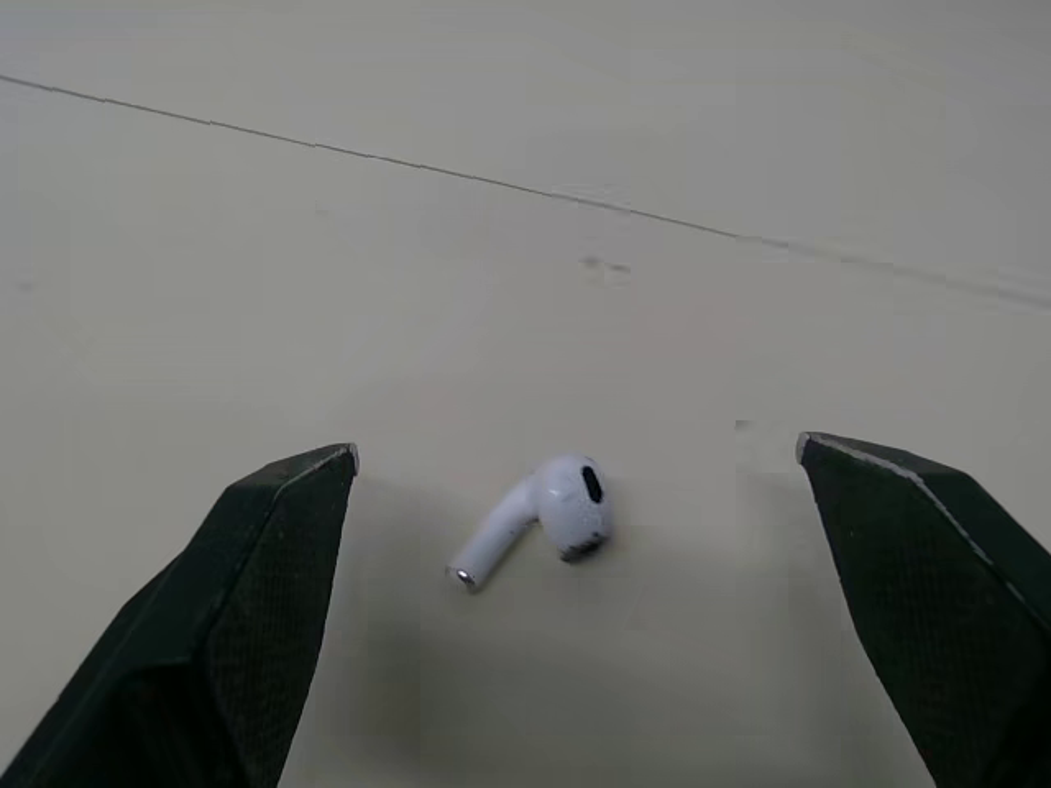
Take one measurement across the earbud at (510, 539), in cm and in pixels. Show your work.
Actual span ≈ 3.5 cm
Endpoints: (448, 573), (605, 488)
Apparent span = √((605 − 448)² + (573 − 488)²) = 179 px
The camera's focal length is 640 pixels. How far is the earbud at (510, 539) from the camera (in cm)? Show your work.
Distance from the camera = focal length × actual span ÷ apparent span = 640 × 3.5 ÷ 179 = 12.5 cm
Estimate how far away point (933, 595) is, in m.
0.069
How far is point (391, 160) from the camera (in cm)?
19.3
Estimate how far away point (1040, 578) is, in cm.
6.0
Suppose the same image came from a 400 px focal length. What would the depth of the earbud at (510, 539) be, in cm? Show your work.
Distance from the camera = focal length × actual span ÷ apparent span = 400 × 3.5 ÷ 179 = 7.8 cm
